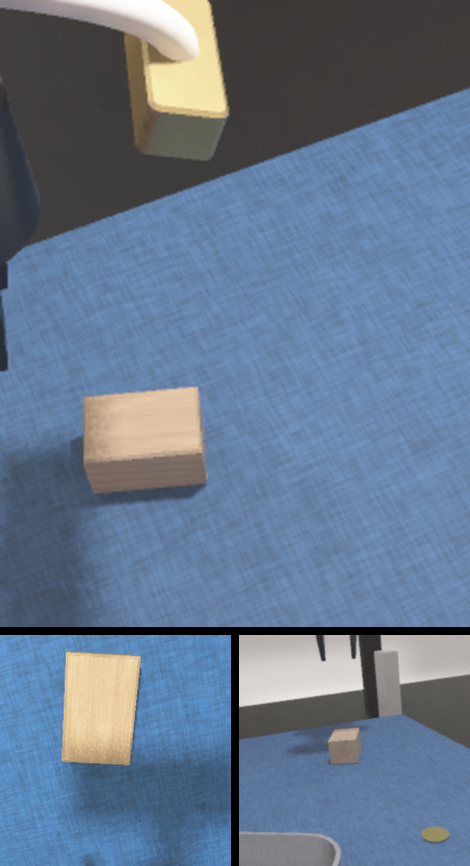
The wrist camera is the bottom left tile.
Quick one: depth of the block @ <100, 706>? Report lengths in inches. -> 7.9 inches
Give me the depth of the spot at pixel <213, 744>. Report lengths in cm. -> 24.8 centimeters
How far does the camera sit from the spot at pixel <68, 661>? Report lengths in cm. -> 19.2 centimeters
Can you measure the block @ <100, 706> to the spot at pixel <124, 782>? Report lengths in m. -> 0.068 meters
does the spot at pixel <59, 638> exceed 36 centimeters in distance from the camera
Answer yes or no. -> no
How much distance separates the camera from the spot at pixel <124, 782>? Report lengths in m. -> 0.250 meters
